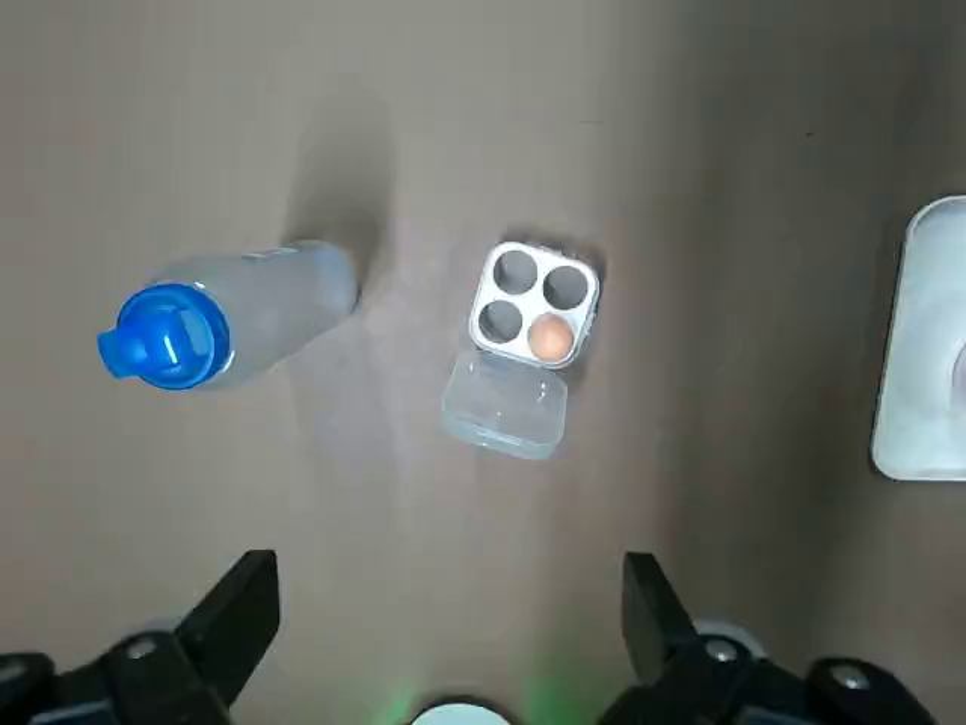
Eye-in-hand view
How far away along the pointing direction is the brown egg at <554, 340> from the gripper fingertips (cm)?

around 36.6 cm

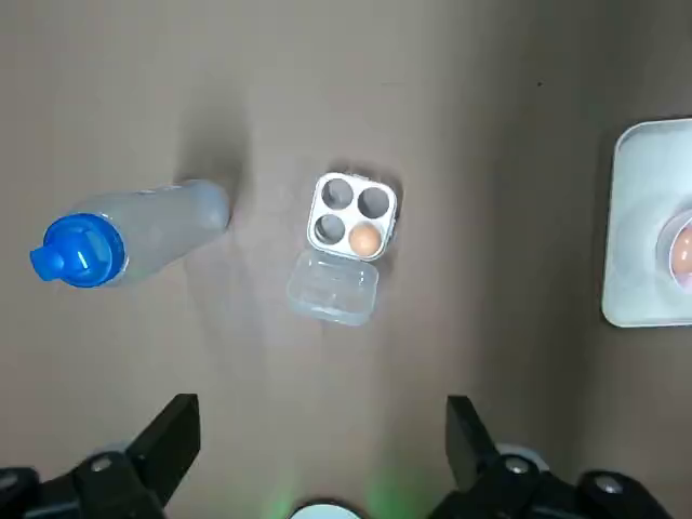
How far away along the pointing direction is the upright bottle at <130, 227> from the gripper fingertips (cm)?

around 22.1 cm

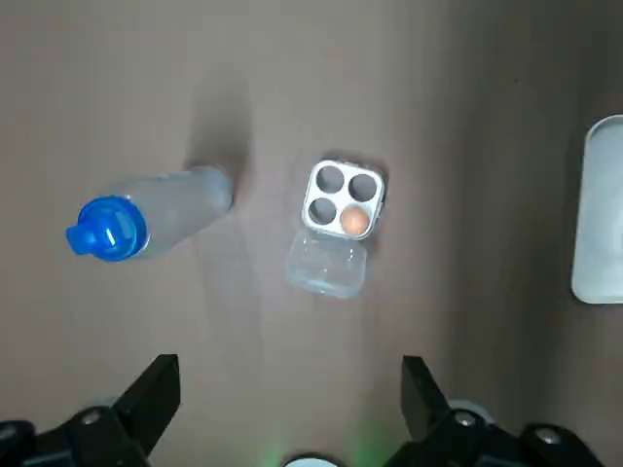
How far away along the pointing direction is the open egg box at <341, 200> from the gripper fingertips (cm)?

around 39.0 cm

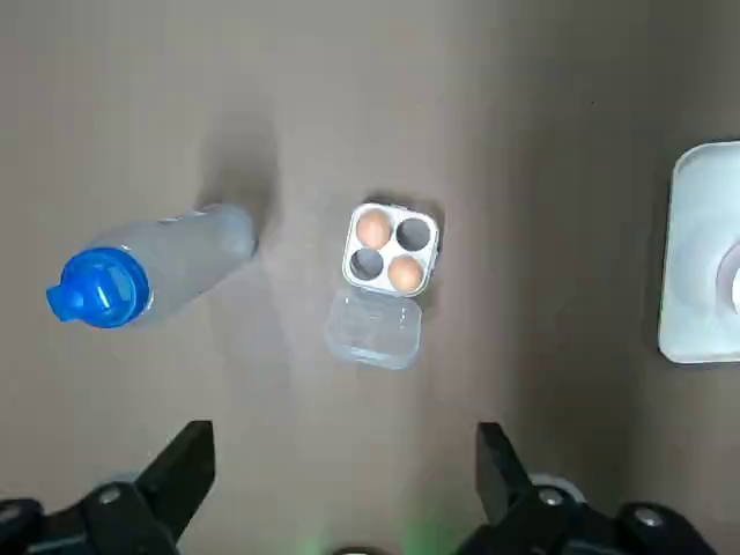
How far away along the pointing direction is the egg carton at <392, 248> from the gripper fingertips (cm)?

around 38.1 cm

